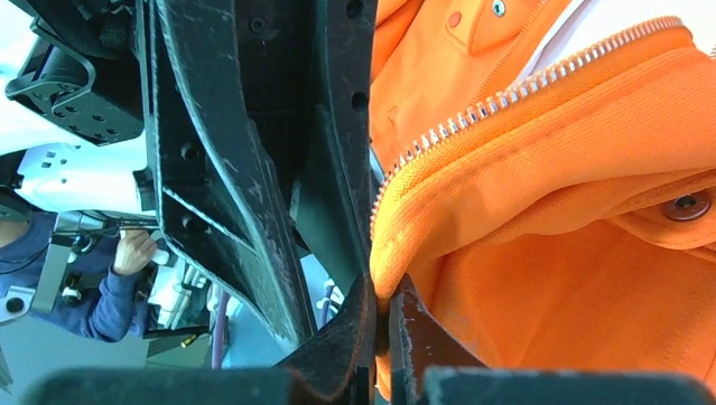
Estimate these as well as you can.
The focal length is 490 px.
Between the surface at [665, 47] and the snap-flap pocket at [691, 209], the nearer to the camera turns out to be the surface at [665, 47].
From the lens, the surface at [178, 43] is about fifteen centimetres away.
Between the surface at [707, 359] and the surface at [477, 197], the one lying at greater depth is the surface at [707, 359].
The actual distance between the snap-flap pocket at [691, 209] and the surface at [707, 359] is close to seven centimetres.
From the surface at [178, 43] to the surface at [665, 47] it is thirteen centimetres.
Comparing the surface at [156, 271] with the surface at [200, 169], the object at greater depth is the surface at [156, 271].
The distance separating the surface at [200, 169] and the surface at [558, 201] is roughly thirteen centimetres.
Looking through the camera, the surface at [558, 201] is about fourteen centimetres away.
